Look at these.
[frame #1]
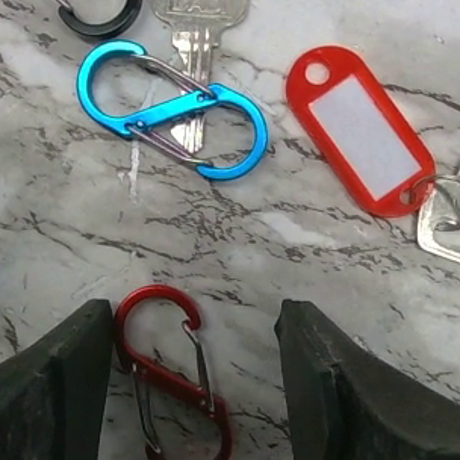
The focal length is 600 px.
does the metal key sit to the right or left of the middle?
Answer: right
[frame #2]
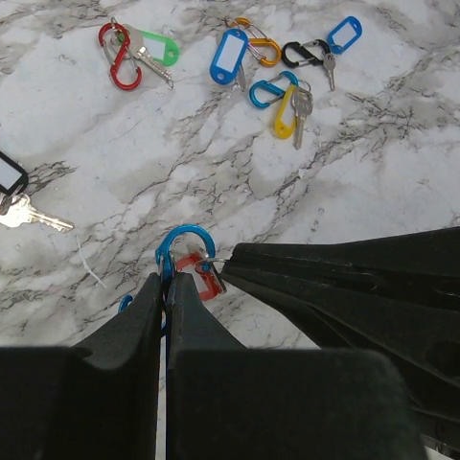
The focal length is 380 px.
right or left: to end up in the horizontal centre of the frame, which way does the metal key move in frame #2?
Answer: left
